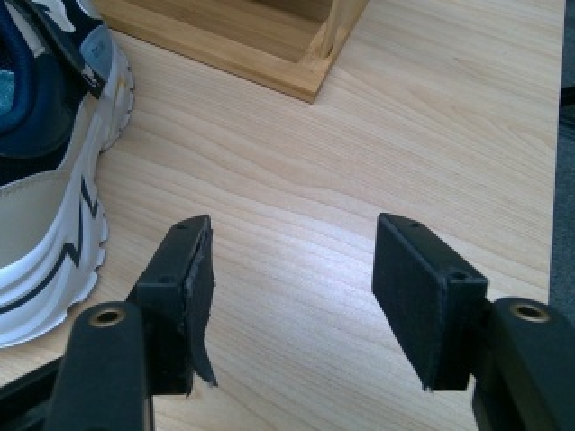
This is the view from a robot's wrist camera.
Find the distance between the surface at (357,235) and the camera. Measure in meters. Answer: 0.216 meters
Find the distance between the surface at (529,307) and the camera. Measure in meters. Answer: 0.070 meters
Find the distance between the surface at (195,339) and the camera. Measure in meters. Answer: 0.077 meters
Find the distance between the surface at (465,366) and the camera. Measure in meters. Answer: 0.078 meters
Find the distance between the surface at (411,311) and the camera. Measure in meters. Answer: 0.085 meters
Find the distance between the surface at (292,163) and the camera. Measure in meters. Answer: 0.235 meters
